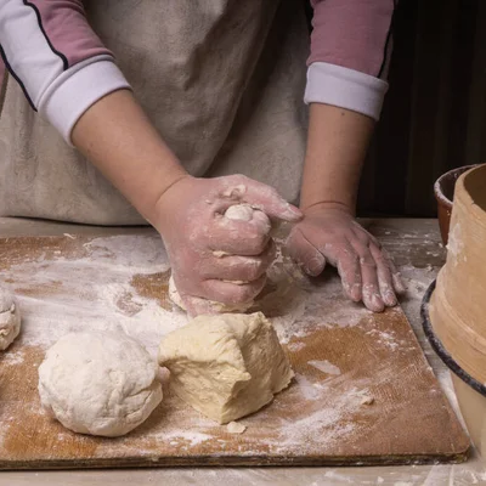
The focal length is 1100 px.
At what distance from the camera does the white sleeve cuff seen at <79, 91> appear? In meters, please.

1.191 m.

